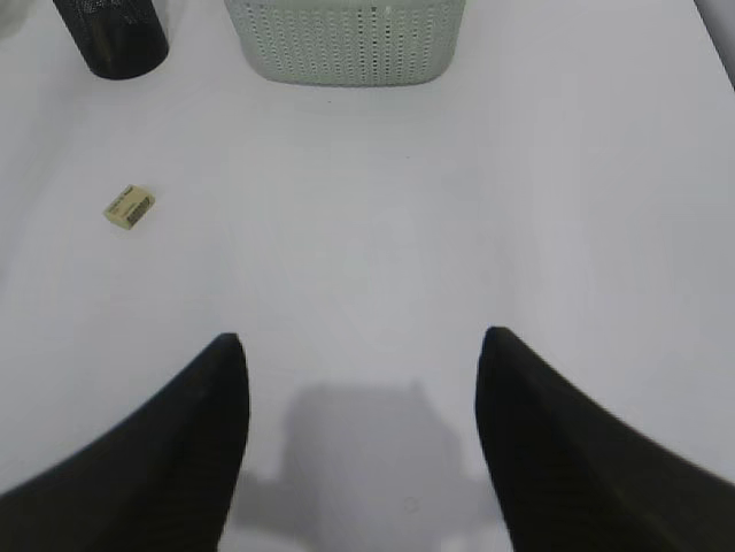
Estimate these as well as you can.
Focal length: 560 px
Would the yellow eraser at (x=136, y=200) go between two walls 2.1 inches apart? Answer yes or no. yes
Give the 3D distance separating the yellow eraser at (x=136, y=200) and the basket at (x=333, y=43). [inches] 8.1 inches
Okay, and how long is the yellow eraser at (x=136, y=200)? [inches] 1.3 inches
Estimate depth: the yellow eraser at (x=136, y=200). [inches] 17.0 inches
i need the depth for the basket at (x=333, y=43)
[inches] 18.8 inches
